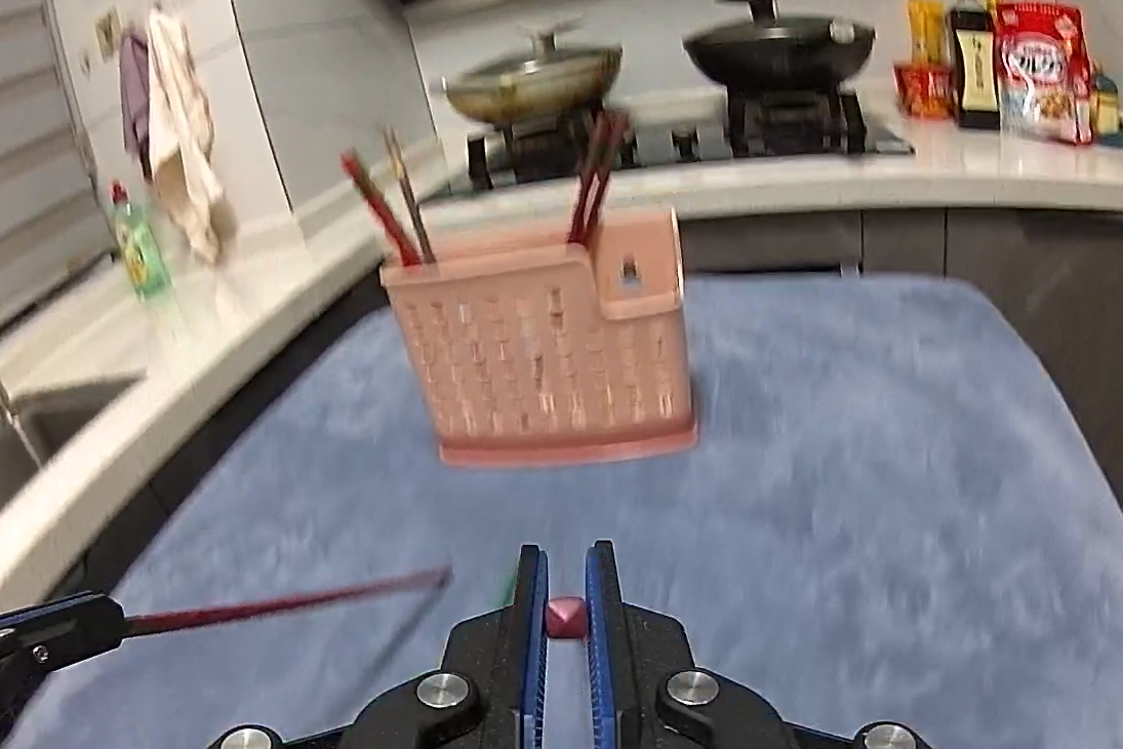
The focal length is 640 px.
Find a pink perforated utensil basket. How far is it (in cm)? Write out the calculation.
Pixel: (545, 347)
Endpoints: (412, 360), (685, 328)
Apparent size = √((685 - 412)² + (360 - 328)²) = 275 px
True size ≈ 17.8 cm
Depth = focal length × true size / apparent size = 640 × 17.8 / 275 = 41.4 cm
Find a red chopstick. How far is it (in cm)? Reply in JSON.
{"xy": [351, 162], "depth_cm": 39.7}
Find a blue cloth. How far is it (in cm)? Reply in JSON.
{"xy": [892, 527], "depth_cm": 32.2}
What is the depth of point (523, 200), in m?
0.84
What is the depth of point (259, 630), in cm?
34.4
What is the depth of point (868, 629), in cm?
27.4
